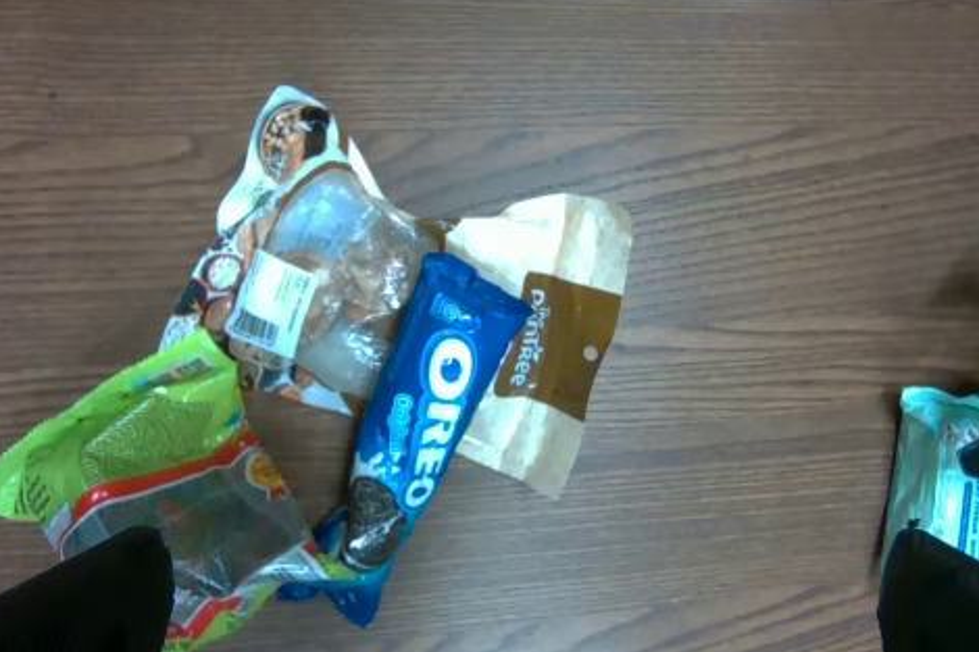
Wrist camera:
Taken left-right from the claw, the snack bag located at <146, 459> is located 17.0 cm to the left.
The forward distance from the fingertips along the gripper's pointing direction to the snack bag located at <146, 459> is 18.0 cm.
The sideways correction needed to align the end effector with the pale green packet located at <961, 507> is 25.8 cm to the right.
